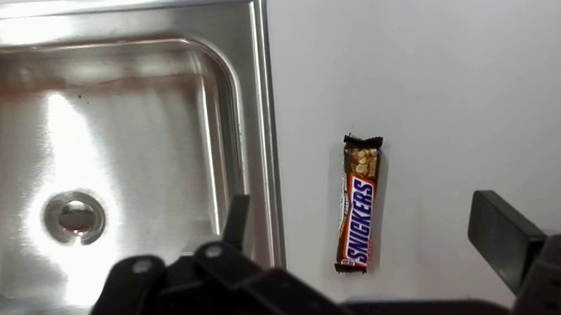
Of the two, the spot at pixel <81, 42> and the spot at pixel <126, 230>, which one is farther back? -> Checking the spot at pixel <81, 42> against the spot at pixel <126, 230>, the farther from the camera turns out to be the spot at pixel <126, 230>.
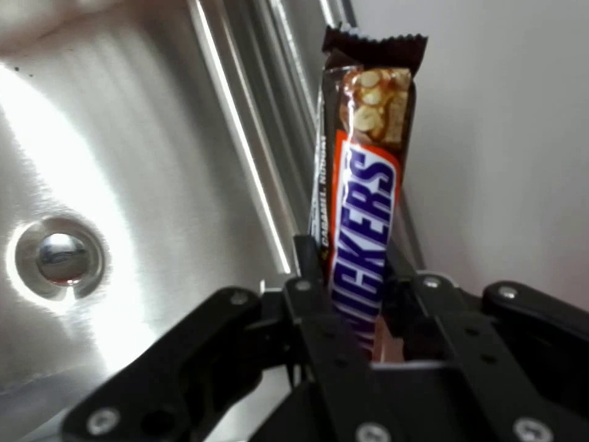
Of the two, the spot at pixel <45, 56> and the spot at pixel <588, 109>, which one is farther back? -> Checking the spot at pixel <45, 56> against the spot at pixel <588, 109>, the farther from the camera turns out to be the spot at pixel <45, 56>.
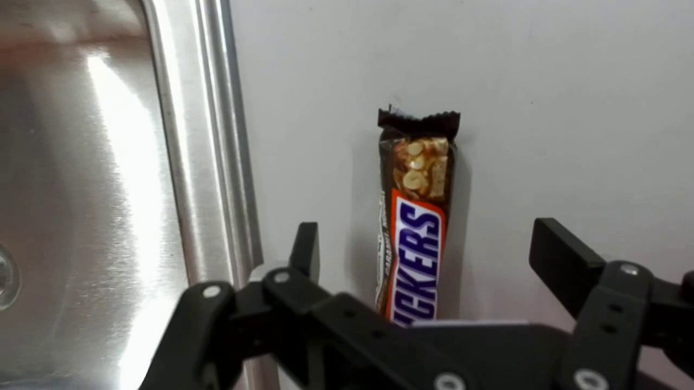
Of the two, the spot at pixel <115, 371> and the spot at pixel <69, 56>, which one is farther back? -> Checking the spot at pixel <115, 371> against the spot at pixel <69, 56>, the farther from the camera turns out to be the spot at pixel <115, 371>.
